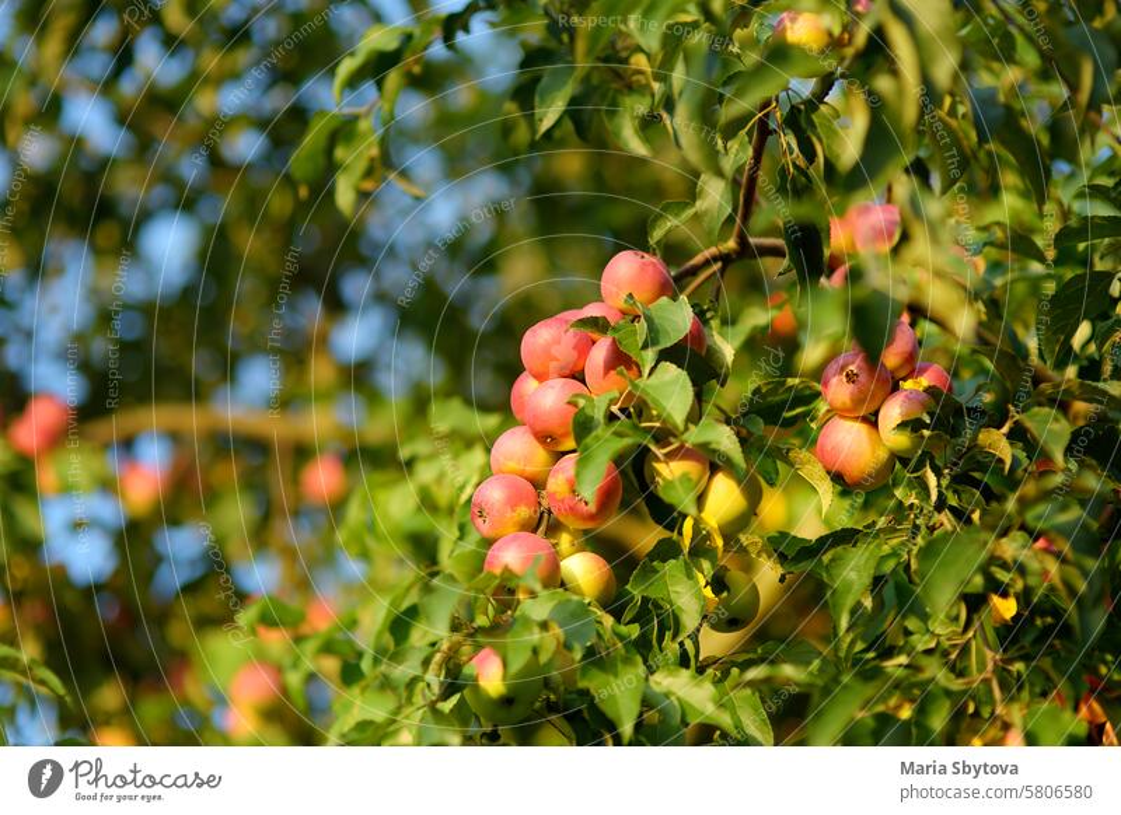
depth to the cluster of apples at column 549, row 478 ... 118.1 cm
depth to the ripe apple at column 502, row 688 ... 112.2 cm
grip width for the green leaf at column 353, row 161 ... 3.4 cm
